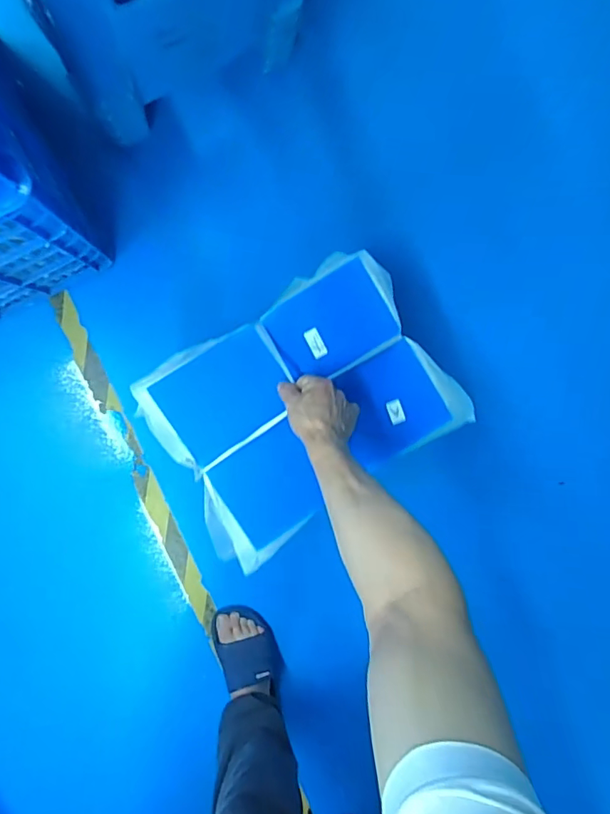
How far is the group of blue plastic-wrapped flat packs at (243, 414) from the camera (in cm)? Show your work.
Edge pixels: (212, 545), (458, 383)
True span ~ 41.4 cm
Span in the image = sqrt((458 - 212)**2 + (545 - 383)**2) = 295 px
Focal length ~ 500 px
Depth = focal length * true span / span in the image = 500 * 41.4 / 295 = 70.2 cm
